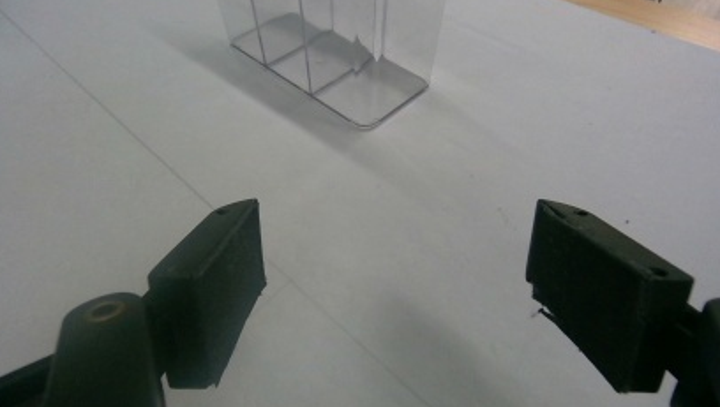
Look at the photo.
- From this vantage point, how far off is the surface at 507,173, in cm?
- 19.0 cm or so.
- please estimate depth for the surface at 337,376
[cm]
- It's 13.4 cm away.
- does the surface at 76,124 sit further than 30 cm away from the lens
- No
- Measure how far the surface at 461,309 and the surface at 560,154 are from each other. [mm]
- Best guess: 105 mm.
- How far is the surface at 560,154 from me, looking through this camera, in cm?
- The surface at 560,154 sits about 19.8 cm away.
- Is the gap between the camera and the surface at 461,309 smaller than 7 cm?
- No
